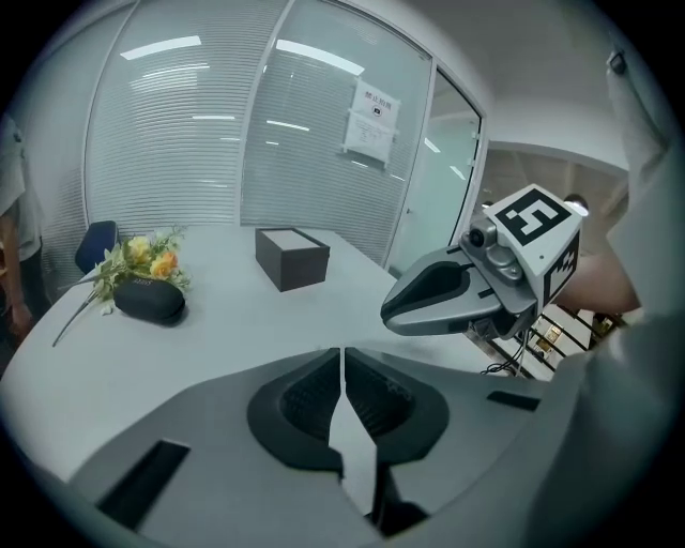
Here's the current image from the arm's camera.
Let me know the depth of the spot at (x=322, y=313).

Around 12.5 inches

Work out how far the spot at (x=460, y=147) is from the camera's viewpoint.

Around 49.9 inches

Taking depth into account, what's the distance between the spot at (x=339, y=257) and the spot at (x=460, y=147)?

Around 77.6 inches

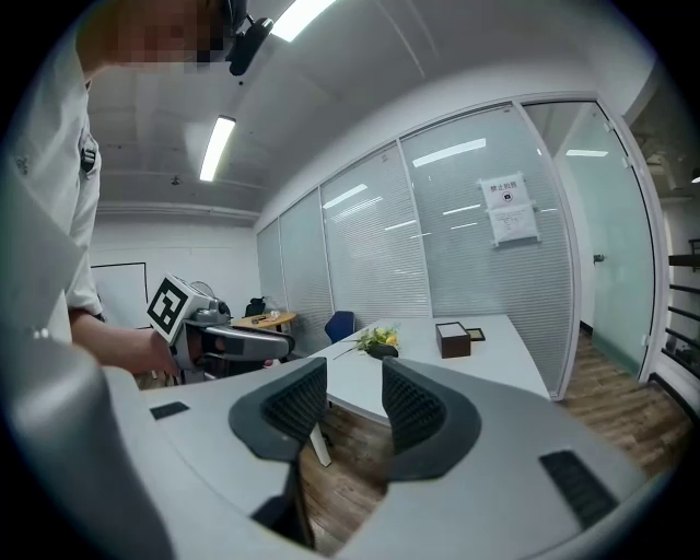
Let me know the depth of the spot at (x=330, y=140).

Around 72.5 inches

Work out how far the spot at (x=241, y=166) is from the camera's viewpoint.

Around 102.8 inches

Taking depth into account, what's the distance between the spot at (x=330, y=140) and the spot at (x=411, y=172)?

Around 53.6 inches

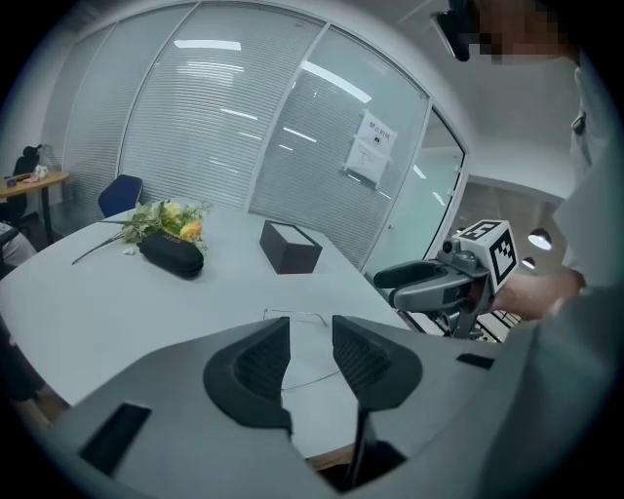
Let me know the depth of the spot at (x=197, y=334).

Around 6.7 inches

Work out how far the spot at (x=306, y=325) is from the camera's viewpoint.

Around 10.8 inches

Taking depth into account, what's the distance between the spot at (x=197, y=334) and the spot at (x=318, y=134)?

Around 43.5 inches

